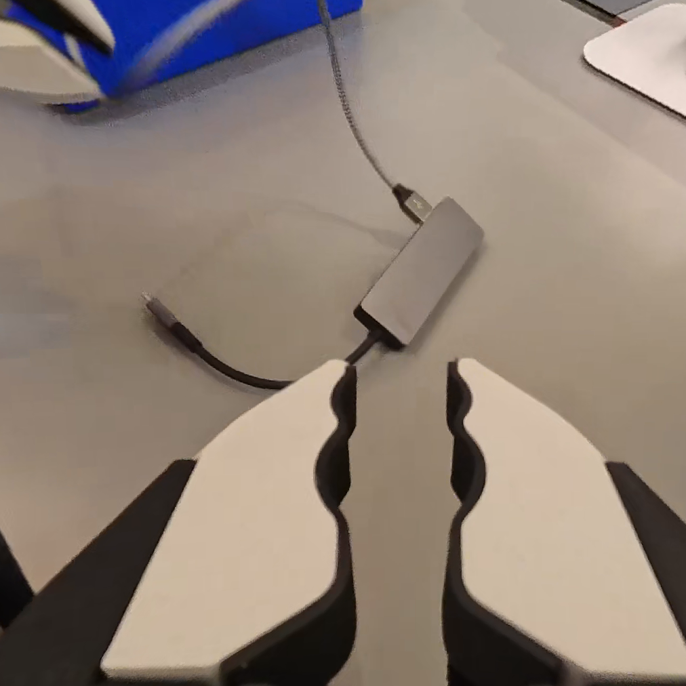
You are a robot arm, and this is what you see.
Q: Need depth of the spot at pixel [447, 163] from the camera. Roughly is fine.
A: 38 cm
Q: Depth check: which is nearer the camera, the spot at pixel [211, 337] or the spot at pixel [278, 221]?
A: the spot at pixel [211, 337]
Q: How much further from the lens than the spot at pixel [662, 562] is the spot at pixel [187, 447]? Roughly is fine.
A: 19 cm
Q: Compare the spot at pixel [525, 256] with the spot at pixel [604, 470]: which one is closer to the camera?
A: the spot at pixel [604, 470]
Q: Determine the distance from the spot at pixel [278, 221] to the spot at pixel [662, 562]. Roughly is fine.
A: 31 cm
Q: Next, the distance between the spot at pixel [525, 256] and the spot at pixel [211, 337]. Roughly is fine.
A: 19 cm
